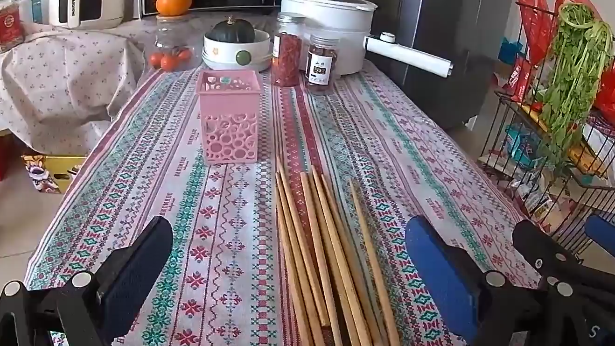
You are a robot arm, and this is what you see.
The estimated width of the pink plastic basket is 7 cm.
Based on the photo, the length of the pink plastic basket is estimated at 12 cm.
